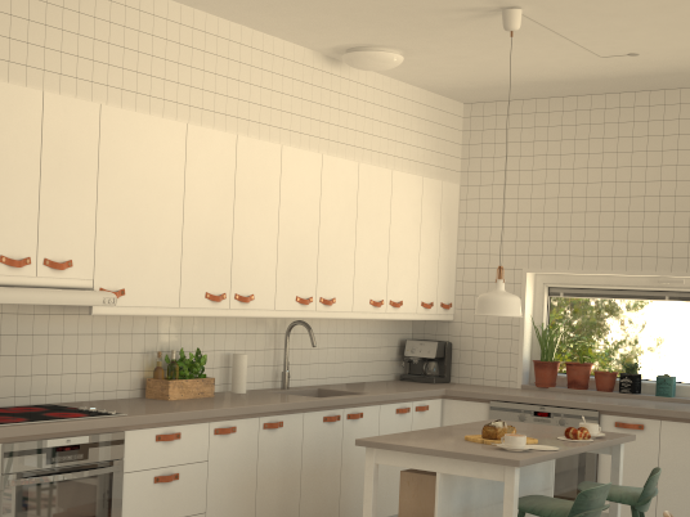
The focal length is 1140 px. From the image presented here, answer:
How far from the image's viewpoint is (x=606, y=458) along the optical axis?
6887mm

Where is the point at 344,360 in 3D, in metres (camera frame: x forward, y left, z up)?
(7.52, 0.01, -0.68)

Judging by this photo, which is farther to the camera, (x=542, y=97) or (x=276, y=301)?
(x=542, y=97)

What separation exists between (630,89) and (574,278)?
1.29 meters

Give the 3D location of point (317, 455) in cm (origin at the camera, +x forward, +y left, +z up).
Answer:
(627, 15, -109)

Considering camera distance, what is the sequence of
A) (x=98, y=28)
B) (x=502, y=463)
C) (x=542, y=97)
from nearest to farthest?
(x=502, y=463)
(x=98, y=28)
(x=542, y=97)

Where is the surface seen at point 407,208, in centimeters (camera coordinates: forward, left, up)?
(751, -40, 32)

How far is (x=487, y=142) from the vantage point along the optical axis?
8049mm

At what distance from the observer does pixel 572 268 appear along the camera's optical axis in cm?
766

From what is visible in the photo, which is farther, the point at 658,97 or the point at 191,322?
the point at 658,97

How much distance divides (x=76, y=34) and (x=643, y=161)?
12.9ft

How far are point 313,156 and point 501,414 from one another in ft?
6.78

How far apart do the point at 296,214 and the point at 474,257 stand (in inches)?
78.6

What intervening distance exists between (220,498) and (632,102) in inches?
150

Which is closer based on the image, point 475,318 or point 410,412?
point 410,412

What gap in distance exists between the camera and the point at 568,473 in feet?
22.9

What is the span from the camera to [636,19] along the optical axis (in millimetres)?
5675

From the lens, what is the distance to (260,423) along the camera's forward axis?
5828mm

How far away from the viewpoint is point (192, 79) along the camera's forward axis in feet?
18.7

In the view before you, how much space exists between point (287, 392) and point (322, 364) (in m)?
0.59

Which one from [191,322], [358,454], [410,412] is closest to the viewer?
[191,322]

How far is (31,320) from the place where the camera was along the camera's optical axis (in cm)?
524

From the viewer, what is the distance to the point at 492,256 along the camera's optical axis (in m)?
7.97
